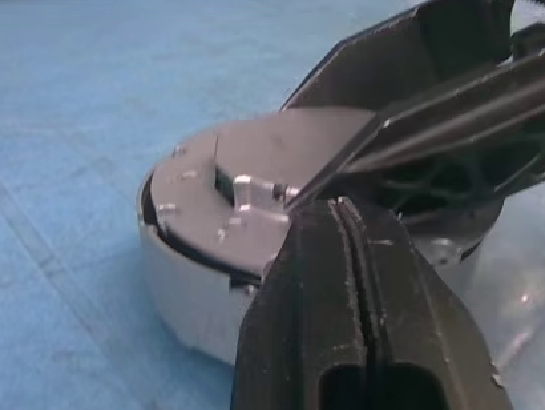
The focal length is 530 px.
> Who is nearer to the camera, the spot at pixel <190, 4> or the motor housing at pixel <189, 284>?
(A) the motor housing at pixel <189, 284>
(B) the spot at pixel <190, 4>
(A)
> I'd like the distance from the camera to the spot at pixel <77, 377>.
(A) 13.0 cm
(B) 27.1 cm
(A)
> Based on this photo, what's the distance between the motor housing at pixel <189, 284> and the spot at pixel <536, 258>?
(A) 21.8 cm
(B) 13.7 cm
(B)
